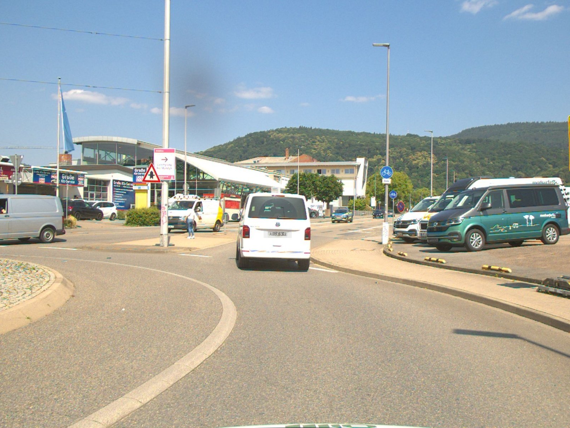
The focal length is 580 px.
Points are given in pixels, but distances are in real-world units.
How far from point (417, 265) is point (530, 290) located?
4.82m

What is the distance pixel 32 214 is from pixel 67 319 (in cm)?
1852

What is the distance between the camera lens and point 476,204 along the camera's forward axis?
17.8m

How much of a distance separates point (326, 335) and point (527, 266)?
8241mm

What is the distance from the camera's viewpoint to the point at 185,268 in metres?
14.9

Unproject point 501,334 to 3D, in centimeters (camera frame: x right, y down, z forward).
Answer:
(281, 149, 739)

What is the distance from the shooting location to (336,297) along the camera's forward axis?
10269mm

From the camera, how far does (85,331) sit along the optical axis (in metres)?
6.62

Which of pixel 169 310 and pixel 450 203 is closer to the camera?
pixel 169 310

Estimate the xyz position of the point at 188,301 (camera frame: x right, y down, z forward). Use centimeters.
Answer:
(-150, 130, 908)

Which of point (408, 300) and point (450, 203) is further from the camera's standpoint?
point (450, 203)

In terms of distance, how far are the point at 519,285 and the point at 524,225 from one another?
7.70 meters

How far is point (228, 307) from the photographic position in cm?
857

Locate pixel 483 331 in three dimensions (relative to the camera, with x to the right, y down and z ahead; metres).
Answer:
(2.62, 1.48, 7.54)

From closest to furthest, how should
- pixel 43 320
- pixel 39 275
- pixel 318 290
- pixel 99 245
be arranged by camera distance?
pixel 43 320
pixel 39 275
pixel 318 290
pixel 99 245

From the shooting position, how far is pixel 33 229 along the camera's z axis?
2415 cm

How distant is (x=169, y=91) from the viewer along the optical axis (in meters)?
22.9

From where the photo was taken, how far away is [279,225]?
14.4 m

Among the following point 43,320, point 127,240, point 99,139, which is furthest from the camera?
point 99,139

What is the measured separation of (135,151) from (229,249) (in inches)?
2235

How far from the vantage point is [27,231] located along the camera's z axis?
2394cm

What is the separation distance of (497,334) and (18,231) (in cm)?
2109

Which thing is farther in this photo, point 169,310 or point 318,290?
point 318,290
